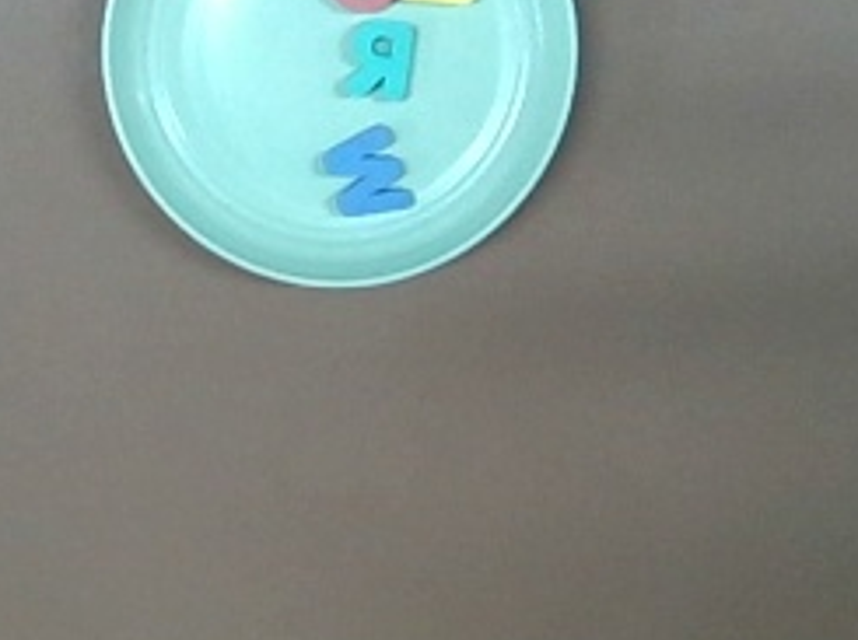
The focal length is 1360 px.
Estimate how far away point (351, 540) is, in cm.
64.1
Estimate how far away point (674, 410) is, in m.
0.62
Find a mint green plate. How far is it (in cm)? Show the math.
Position in the image: (229, 40)
Opposite edges: (103, 48), (576, 48)
Size in the image = 576 - 103 = 473 px
Physical size ≈ 19.9 cm
Depth = focal length × physical size / size in the image = 1360 × 19.9 / 473 = 57.2 cm
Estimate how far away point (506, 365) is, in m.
0.62
